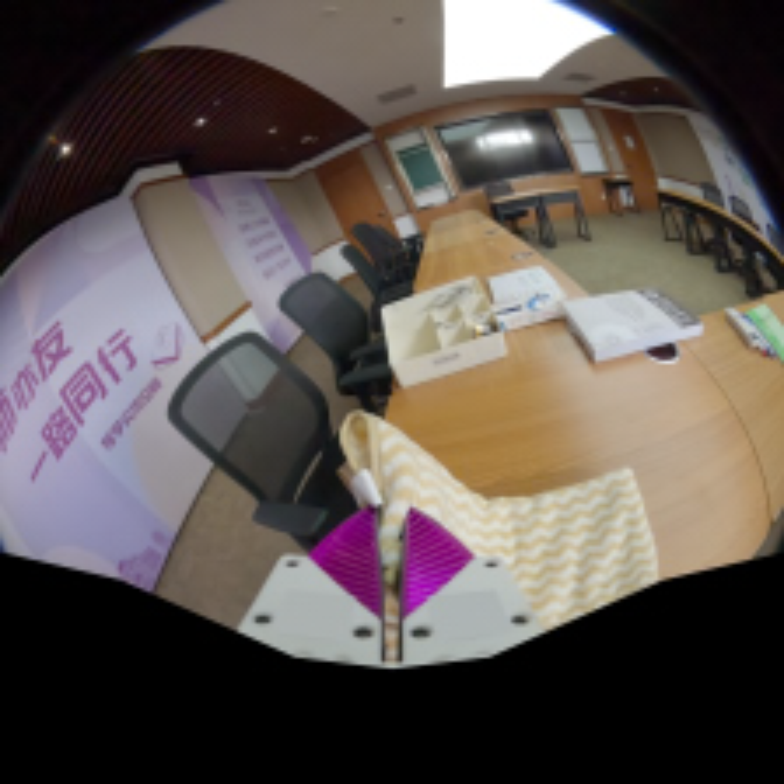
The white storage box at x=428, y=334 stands 0.107 m high.
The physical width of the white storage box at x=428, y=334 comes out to 0.220 m.
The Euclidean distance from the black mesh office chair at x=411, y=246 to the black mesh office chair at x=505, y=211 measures 2.016 m.
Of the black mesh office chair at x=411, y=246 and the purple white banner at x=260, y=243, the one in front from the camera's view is the black mesh office chair.
